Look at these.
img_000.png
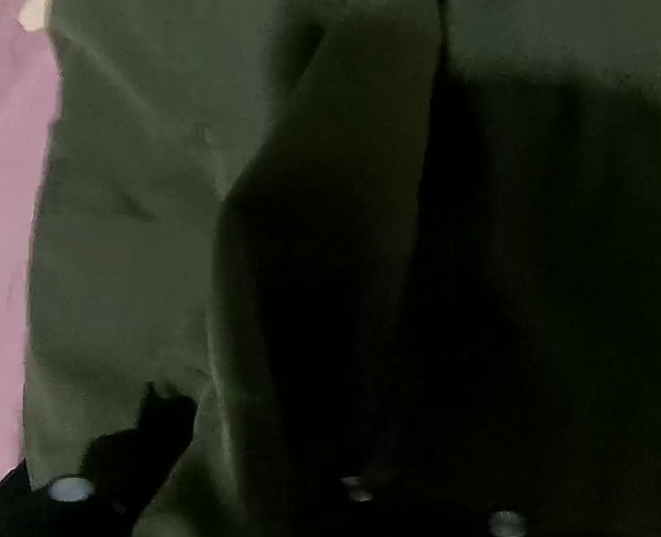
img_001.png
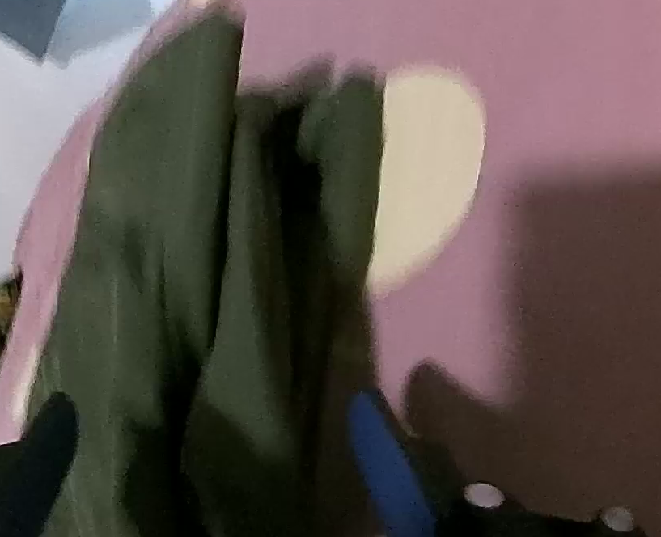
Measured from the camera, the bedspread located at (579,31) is 0.129 metres away.
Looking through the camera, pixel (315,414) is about 0.158 metres away.
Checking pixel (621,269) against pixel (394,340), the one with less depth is pixel (621,269).
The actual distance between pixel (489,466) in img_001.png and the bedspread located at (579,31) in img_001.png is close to 0.123 metres.
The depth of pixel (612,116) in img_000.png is 0.123 metres.
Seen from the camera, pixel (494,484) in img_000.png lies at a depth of 0.118 metres.
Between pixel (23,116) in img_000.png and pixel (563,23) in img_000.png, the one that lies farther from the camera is pixel (23,116) in img_000.png.
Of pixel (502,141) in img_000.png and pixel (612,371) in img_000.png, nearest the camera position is pixel (612,371) in img_000.png.
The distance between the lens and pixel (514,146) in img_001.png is 0.138 metres.
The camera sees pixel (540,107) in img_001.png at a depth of 0.134 metres.
